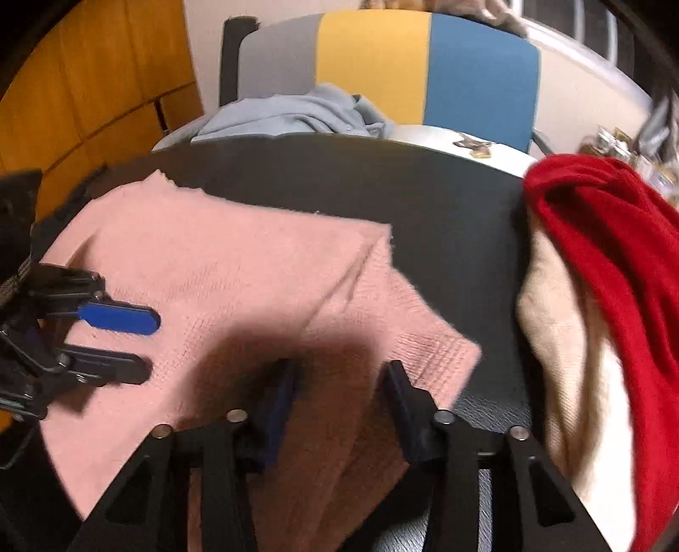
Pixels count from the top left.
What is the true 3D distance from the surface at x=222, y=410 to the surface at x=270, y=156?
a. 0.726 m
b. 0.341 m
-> b. 0.341 m
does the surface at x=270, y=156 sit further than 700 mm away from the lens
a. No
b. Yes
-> a. No
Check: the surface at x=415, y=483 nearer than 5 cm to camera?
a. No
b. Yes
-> a. No
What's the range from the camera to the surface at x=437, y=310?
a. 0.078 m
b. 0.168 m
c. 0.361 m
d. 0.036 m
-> b. 0.168 m
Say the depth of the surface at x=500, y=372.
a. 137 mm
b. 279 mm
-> a. 137 mm
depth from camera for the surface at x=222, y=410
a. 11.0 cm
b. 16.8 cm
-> a. 11.0 cm
